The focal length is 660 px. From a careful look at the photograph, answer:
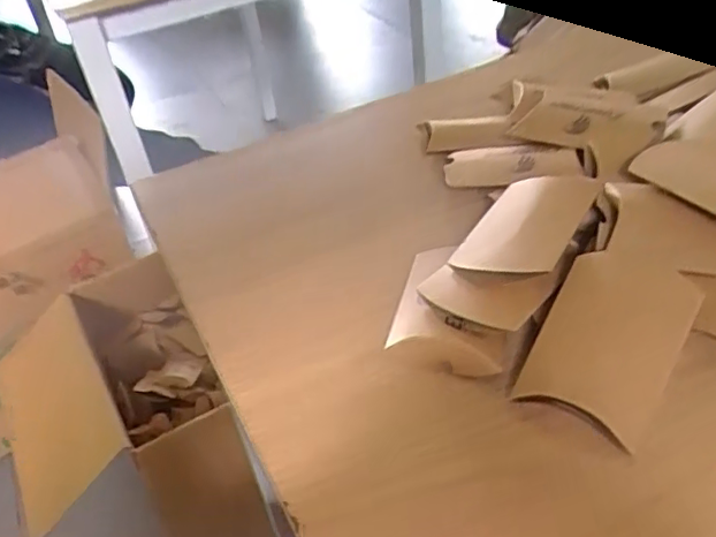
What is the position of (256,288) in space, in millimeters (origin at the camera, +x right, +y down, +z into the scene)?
(-60, 12, 394)

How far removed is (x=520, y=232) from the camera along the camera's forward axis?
0.347m

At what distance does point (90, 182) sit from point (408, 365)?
1.022m

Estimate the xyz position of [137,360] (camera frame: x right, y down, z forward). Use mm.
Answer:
(-346, 144, 1044)

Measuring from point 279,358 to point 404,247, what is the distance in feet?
0.362

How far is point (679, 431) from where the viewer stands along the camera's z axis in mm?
279

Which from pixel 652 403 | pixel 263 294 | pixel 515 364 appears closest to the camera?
pixel 652 403

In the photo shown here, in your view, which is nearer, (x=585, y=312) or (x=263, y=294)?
(x=585, y=312)

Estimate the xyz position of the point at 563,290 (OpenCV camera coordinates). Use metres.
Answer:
(0.100, 0.011, 0.322)

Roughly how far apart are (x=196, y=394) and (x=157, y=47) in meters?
1.399

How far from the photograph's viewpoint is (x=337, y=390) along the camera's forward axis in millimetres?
328

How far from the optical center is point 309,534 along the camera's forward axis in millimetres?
273

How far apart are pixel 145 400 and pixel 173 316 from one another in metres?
0.194

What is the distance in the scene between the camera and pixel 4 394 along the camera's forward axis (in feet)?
3.712

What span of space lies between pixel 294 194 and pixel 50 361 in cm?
82.5

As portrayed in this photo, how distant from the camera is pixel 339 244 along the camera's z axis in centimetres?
42.7

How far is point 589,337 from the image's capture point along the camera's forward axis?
0.299 metres

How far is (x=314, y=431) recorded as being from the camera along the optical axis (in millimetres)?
311

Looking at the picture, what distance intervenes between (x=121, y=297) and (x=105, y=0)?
1.547ft

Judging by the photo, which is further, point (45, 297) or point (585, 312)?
point (45, 297)

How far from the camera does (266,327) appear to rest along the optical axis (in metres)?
0.371

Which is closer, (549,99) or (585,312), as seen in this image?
(585,312)

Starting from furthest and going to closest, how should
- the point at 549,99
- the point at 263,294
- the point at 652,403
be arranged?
the point at 549,99
the point at 263,294
the point at 652,403
